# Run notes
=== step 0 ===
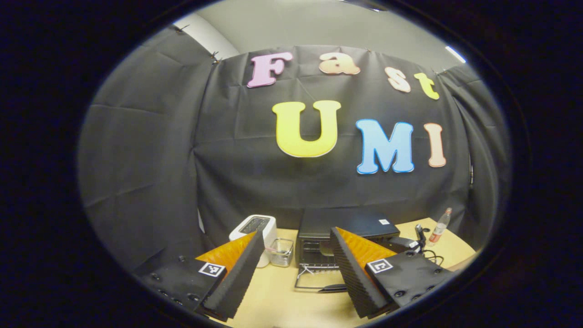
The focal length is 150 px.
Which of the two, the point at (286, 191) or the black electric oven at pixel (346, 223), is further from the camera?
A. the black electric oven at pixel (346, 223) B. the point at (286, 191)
B
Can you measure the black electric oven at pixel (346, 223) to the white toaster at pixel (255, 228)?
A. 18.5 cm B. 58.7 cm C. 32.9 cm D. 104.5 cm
C
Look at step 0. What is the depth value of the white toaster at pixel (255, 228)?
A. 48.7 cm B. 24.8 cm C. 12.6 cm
A
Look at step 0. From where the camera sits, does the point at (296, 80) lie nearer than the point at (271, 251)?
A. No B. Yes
A
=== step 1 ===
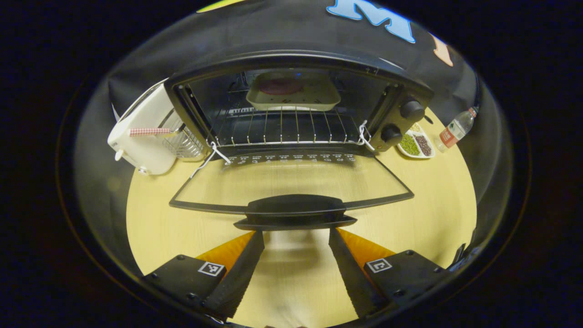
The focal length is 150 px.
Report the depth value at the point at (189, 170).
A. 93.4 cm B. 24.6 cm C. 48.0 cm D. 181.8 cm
B
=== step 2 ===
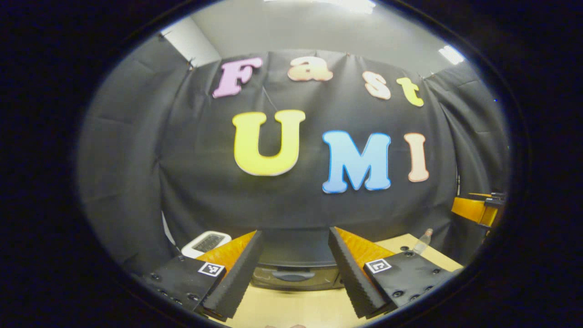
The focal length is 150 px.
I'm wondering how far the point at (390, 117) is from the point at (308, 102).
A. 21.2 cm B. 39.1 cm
B
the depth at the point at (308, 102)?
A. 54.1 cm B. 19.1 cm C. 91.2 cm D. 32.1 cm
A
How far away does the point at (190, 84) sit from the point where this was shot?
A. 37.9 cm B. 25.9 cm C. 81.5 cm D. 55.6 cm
D
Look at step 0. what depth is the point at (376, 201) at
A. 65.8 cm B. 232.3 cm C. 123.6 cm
A
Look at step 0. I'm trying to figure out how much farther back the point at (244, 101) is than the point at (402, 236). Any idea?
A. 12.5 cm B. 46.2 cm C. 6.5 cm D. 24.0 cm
D
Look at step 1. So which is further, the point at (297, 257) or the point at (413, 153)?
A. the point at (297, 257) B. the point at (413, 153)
B
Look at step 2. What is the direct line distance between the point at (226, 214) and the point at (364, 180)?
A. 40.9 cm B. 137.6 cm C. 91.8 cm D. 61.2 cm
D
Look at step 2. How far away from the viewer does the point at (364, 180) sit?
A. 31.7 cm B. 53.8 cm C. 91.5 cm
B
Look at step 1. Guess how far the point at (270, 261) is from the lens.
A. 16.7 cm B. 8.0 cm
A
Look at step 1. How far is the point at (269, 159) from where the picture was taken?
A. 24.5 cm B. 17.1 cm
A
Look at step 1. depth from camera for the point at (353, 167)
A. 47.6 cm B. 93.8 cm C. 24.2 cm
C
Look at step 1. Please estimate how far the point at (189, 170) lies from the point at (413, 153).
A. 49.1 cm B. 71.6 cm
A
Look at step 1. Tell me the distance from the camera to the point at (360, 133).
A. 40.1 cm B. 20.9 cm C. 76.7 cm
B
